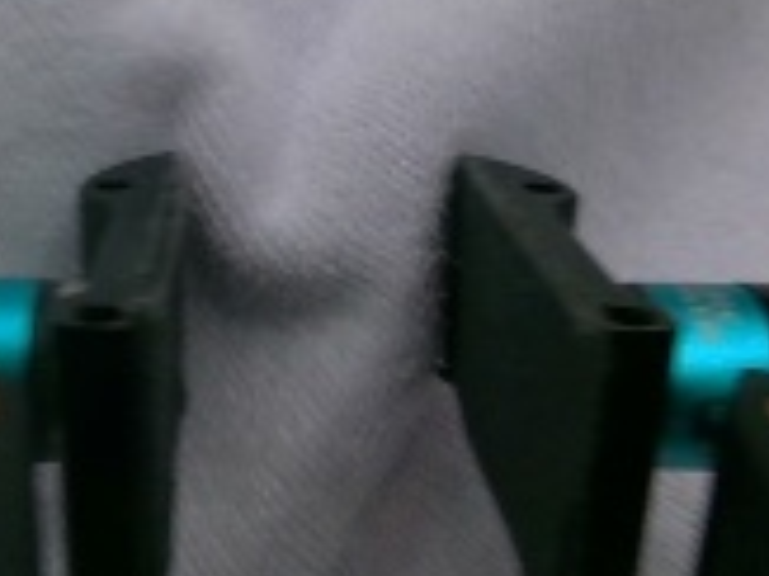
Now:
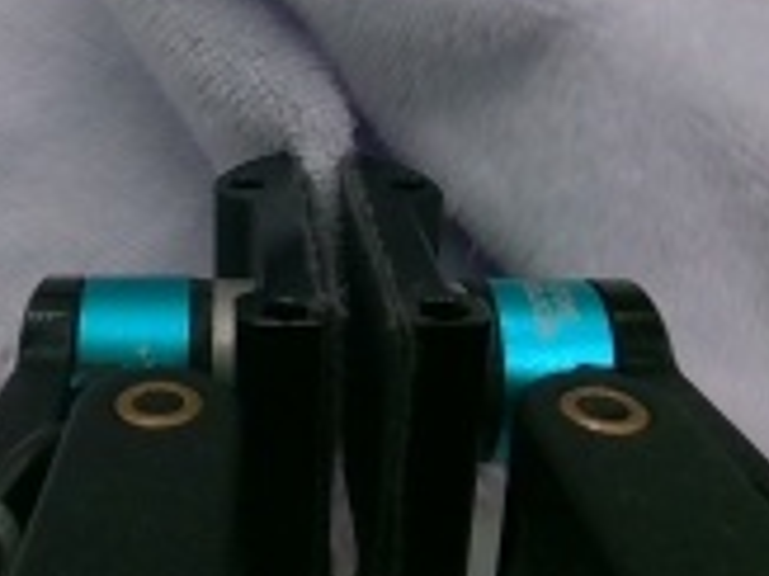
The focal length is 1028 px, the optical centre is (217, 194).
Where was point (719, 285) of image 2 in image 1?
[556, 80]
